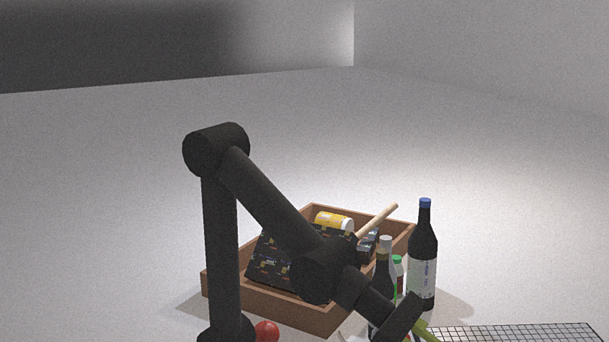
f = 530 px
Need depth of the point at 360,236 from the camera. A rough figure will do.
The scene depth at the point at 360,236 is 1.6 m.
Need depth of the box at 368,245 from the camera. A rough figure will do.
The scene depth at the box at 368,245 is 1.6 m.
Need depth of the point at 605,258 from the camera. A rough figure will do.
The scene depth at the point at 605,258 is 1.6 m.
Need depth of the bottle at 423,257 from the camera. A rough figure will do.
The scene depth at the bottle at 423,257 is 1.3 m.
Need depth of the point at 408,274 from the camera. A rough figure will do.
The scene depth at the point at 408,274 is 1.4 m.
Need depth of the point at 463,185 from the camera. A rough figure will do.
The scene depth at the point at 463,185 is 2.3 m.
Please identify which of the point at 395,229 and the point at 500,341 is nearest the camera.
In the depth comparison of the point at 395,229 and the point at 500,341, the closer one is the point at 500,341.
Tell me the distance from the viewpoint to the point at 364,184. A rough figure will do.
The point at 364,184 is at a depth of 2.3 m.
